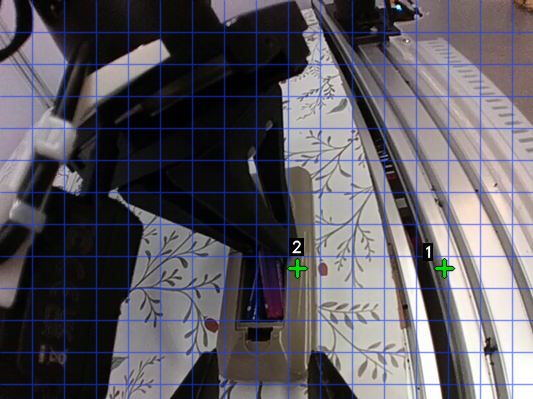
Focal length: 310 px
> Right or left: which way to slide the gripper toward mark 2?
right
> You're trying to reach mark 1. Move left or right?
right
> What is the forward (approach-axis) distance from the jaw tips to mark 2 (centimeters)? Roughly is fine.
6
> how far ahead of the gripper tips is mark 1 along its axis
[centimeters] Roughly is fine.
5
